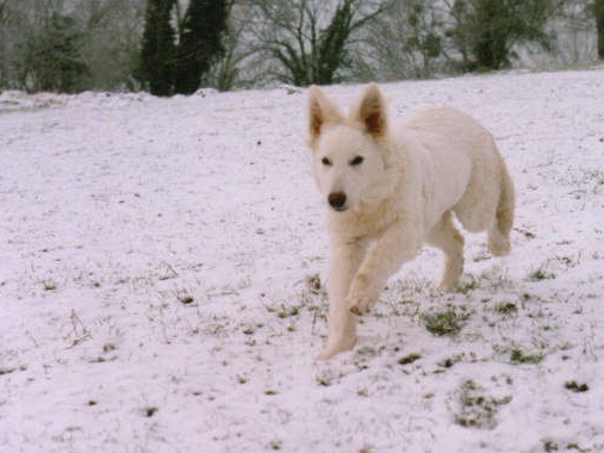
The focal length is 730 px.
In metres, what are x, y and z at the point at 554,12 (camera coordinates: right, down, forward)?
(12.44, -10.55, 34.93)

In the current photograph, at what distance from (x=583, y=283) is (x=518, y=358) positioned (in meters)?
1.59

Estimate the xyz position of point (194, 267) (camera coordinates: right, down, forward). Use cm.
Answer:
(-98, 38, 689)

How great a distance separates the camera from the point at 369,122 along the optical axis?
476 cm

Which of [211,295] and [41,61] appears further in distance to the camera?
[41,61]

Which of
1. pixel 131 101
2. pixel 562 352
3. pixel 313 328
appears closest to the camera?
pixel 562 352

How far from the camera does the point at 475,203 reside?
5724 millimetres

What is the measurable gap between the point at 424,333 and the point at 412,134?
4.97 ft

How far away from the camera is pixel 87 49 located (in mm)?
39616

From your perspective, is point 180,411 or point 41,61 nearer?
point 180,411

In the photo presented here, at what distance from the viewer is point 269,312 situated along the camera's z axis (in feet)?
18.0

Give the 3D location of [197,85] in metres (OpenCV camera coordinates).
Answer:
(-5.08, -6.90, 36.17)

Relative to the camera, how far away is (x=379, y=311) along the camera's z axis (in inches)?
207

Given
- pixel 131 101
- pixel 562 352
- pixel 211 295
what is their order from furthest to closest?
1. pixel 131 101
2. pixel 211 295
3. pixel 562 352

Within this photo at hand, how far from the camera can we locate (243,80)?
42453mm

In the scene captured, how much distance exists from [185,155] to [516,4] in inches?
1089

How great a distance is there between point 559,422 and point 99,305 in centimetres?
370

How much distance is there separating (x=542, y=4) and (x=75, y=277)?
1302 inches

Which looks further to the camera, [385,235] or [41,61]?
[41,61]

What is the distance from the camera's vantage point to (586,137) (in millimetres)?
11891

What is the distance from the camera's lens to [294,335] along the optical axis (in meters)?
4.95

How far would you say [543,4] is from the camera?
1361 inches

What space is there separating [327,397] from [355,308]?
638mm
